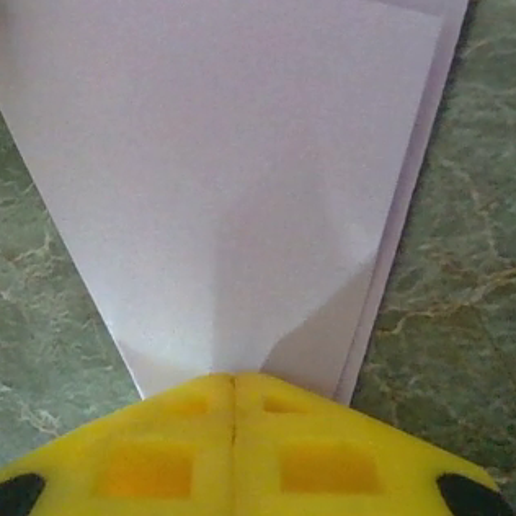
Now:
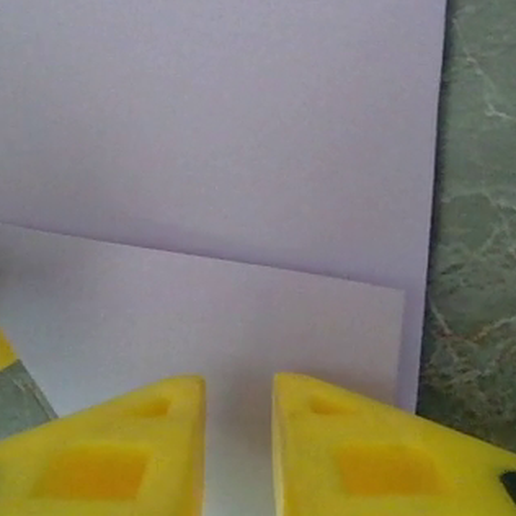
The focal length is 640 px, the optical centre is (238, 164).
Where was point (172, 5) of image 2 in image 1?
out of view
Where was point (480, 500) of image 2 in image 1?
on the gripper
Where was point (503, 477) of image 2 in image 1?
on the gripper
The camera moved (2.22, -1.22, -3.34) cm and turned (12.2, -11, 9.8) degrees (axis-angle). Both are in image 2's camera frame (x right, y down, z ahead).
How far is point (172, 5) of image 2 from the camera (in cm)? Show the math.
Same point in image 1: out of view, so can't triangulate
Depth ~ 12.4 cm
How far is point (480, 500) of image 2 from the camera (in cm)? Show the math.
Same point in image 1: it moves with the camera, so can't triangulate
Depth ~ 5.9 cm
